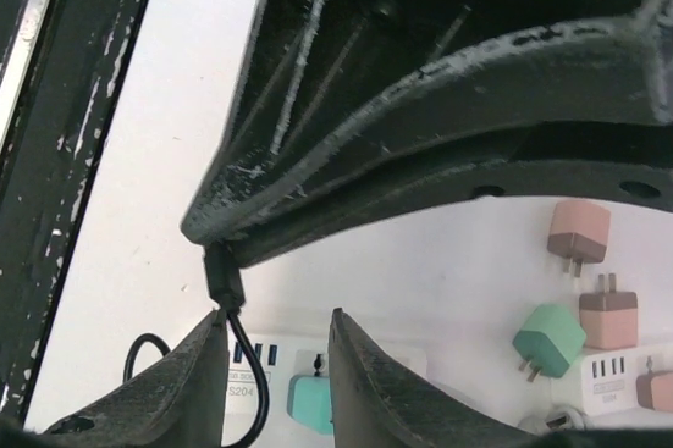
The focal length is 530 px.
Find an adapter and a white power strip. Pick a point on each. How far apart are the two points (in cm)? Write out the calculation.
Adapter: at (551, 335), depth ≈ 40.5 cm
White power strip: at (594, 387), depth ≈ 41.4 cm
Gap in the image plane ≈ 5.8 cm
Depth gap = 41.4 - 40.5 = 0.9 cm
Total distance = √(gap in the image plane² + depth gap²) = √(5.8² + 0.9²) = 5.9 cm
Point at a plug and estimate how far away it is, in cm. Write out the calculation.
Location: (608, 308)
Edges: (606, 277), (610, 349)
Span in pixels = √((610 - 606)² + (349 - 277)²) = 72 px
Actual span ≈ 6.2 cm
Depth = focal length × actual span / span in pixels = 530 × 6.2 / 72 = 45.6 cm
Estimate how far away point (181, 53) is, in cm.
34.0
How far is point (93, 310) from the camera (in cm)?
31.6
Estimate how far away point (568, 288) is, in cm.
44.7
